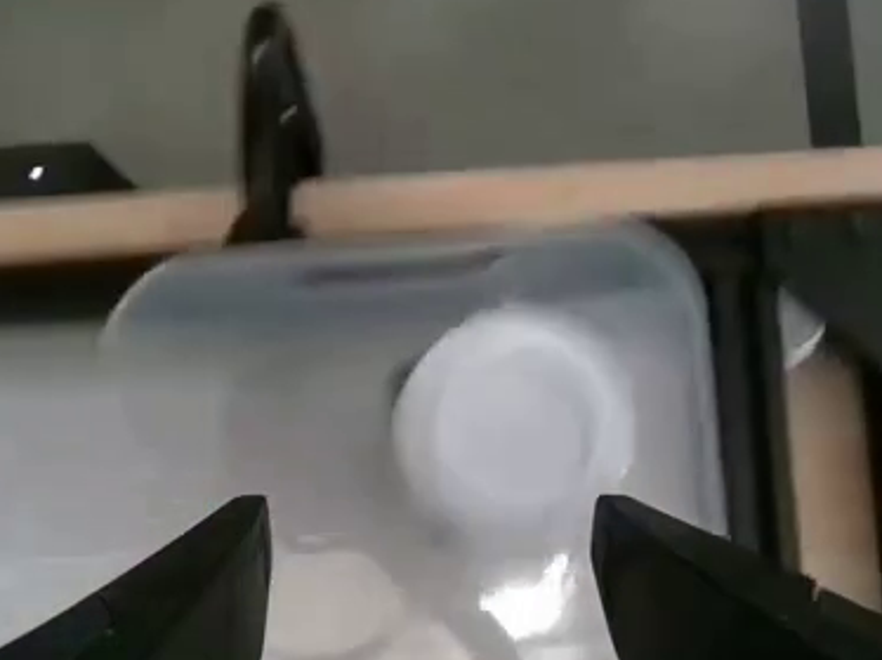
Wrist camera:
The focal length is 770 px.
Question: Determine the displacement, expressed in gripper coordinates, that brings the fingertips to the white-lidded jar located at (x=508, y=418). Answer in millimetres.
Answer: 36 millimetres right, then 40 millimetres down, then 139 millimetres forward

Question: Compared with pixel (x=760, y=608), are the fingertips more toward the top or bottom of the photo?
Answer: top

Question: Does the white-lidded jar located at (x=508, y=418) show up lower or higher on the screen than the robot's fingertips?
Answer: higher

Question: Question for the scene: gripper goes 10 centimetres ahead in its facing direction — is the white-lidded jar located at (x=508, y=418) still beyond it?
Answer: yes

